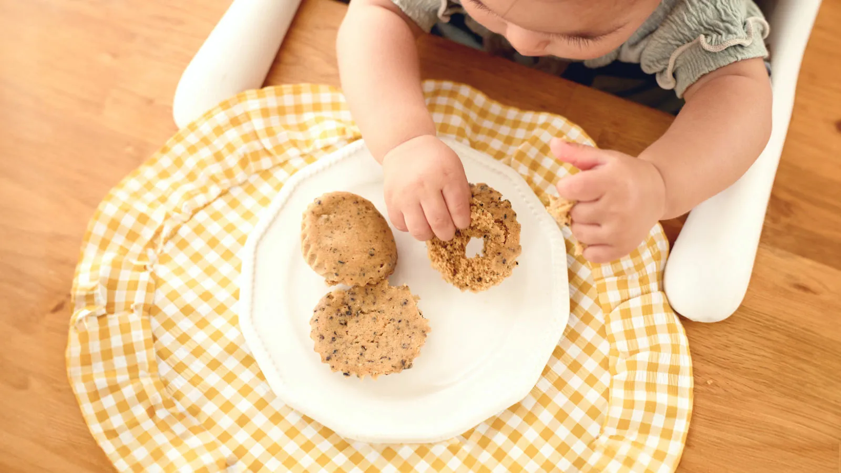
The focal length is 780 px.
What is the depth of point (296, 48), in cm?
55.7
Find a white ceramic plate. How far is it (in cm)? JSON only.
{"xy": [462, 323], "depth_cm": 49.9}
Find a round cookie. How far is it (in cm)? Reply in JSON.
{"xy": [368, 330], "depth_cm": 47.6}
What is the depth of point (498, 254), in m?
0.473
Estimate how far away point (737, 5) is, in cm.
48.0
